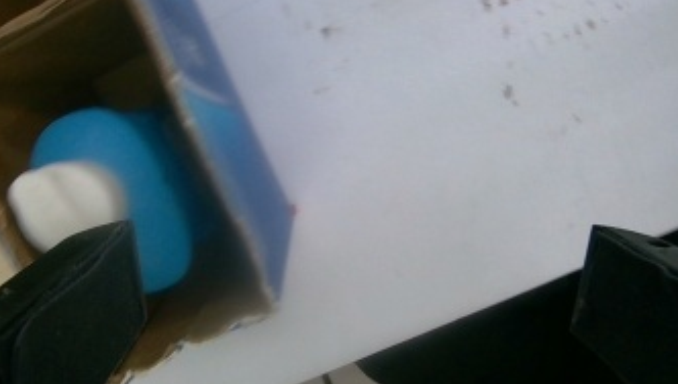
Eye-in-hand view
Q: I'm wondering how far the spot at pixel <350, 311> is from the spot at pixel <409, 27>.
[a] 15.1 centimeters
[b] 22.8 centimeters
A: [b]
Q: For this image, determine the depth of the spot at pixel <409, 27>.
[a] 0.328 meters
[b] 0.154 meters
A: [a]
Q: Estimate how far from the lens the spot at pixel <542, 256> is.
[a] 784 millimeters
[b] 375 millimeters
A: [b]
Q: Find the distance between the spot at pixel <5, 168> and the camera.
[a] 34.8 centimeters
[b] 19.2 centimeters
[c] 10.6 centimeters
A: [b]
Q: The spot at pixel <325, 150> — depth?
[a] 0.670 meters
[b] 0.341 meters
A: [b]
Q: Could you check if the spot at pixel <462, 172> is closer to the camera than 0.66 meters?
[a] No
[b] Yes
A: [b]
